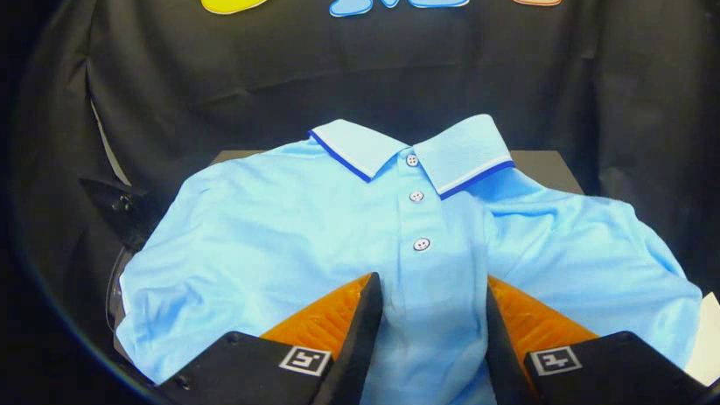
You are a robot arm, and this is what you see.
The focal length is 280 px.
Report the point-to-point distance between the table at column 546, row 169 and the shirt at column 288, row 255.
(1) 40.4 centimeters
(2) 19.4 centimeters
2
I'm trying to tell which is farther from the camera, the shirt at column 288, row 255 or pixel column 396, row 19.
(1) the shirt at column 288, row 255
(2) pixel column 396, row 19
2
How much distance separates the camera from the table at column 546, row 169?
(1) 8.1 centimeters
(2) 3.7 centimeters
(3) 17.8 centimeters
3
Can you tell how far pixel column 352, row 197 is from the camera?
(1) 17.8 centimeters
(2) 9.4 centimeters
(3) 4.9 centimeters
(4) 2.6 centimeters
1
the depth at pixel column 358, row 24?
(1) 38.8 centimeters
(2) 57.2 centimeters
2
What's the camera's distance to pixel column 457, row 302?
(1) 27.6 centimeters
(2) 11.4 centimeters
(3) 17.8 centimeters
2
Along the viewing direction, how far away is pixel column 416, row 90?
(1) 36.7 centimeters
(2) 67.5 centimeters
(3) 123.9 centimeters
(4) 227.7 centimeters
2
